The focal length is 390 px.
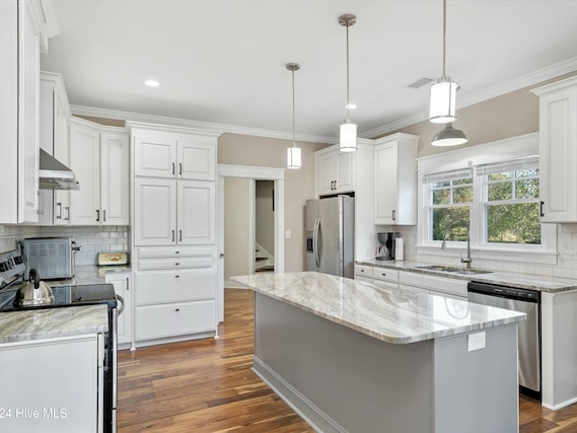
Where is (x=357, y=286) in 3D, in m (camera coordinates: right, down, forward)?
(0.50, 0.51, 2.84)

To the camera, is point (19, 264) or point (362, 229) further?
point (362, 229)

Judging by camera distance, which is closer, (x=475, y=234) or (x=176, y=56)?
(x=176, y=56)

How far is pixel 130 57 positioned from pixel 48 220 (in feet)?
4.78

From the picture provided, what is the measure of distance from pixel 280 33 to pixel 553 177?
7.78 feet

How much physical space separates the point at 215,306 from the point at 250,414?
1.99 meters

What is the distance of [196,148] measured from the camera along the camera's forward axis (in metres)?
4.55

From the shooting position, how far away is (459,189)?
4.29 metres

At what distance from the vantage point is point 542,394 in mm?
2826

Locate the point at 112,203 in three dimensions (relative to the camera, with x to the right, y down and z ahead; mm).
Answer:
(-1941, -145, 4372)

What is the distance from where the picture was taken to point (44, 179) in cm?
257

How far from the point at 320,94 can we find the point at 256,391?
2.86 meters

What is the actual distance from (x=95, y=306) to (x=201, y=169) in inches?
103

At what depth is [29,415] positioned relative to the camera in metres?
1.62

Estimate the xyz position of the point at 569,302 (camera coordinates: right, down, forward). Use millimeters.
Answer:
(2096, 643, 2865)

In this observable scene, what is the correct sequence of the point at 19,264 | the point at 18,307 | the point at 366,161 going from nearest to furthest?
the point at 18,307
the point at 19,264
the point at 366,161

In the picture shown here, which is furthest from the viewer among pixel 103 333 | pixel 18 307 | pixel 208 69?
pixel 208 69

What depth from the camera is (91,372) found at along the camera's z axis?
1.74 m

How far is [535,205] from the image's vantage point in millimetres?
3544

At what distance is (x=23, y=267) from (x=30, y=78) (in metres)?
1.69

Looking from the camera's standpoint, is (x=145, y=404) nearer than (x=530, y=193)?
Yes

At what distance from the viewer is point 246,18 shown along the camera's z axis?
2.60 m

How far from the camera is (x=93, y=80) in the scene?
3.67m
